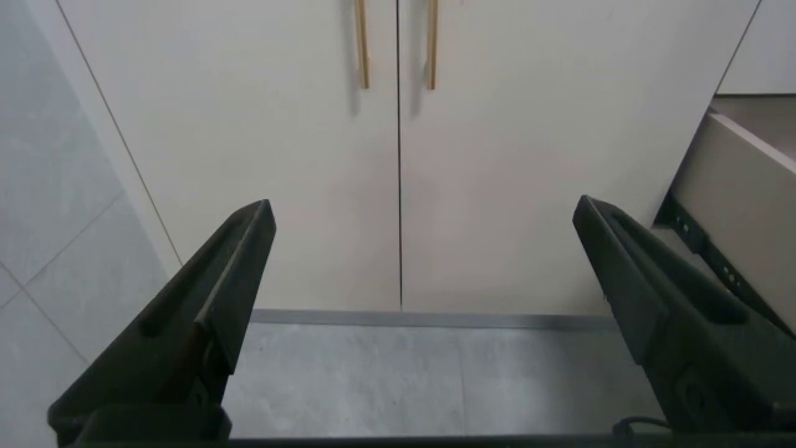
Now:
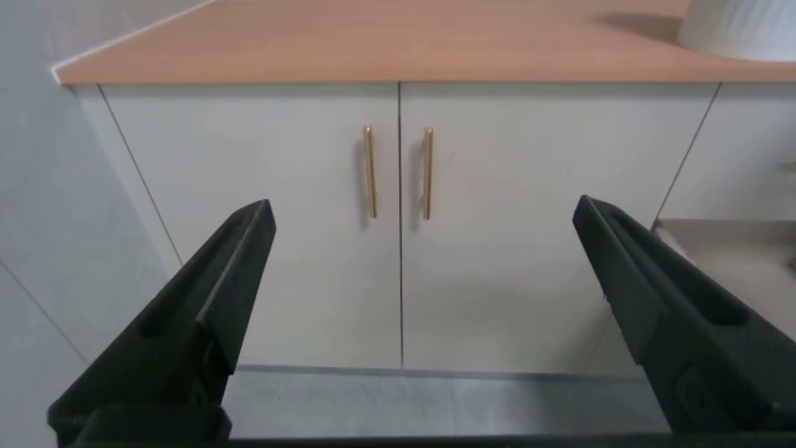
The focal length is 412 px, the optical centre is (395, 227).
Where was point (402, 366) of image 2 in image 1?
[401, 308]
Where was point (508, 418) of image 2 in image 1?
[523, 373]
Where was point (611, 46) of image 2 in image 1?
out of view
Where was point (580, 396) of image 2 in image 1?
[602, 346]
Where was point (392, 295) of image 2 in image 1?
[389, 210]
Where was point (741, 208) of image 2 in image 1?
out of view
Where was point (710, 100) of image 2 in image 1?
out of view
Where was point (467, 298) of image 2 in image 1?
[477, 212]
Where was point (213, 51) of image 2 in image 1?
out of view
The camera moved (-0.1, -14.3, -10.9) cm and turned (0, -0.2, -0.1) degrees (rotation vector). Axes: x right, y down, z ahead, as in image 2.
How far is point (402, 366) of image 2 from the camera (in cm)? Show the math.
In image 1: (401, 308)
Lens distortion: small
With the camera's turn undone = (401, 308) rotated by (0, 0.2, 0.1) degrees = (402, 308)
Disparity in y = 308 - 366 = -58 px
Pixels from centre = 308 - 227 = 81 px
Depth = (focal length * move down - pixels from centre * move ahead) / disparity = (412 * (-14.3) - 81 * (-10.9)) / (-58) = (-5891.6 - (-882.9)) / (-58) = -5008.7 / (-58) = 86.4 cm
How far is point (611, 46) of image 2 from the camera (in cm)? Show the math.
In image 1: out of view, so can't triangulate
Depth by eye ~ 51.6 cm
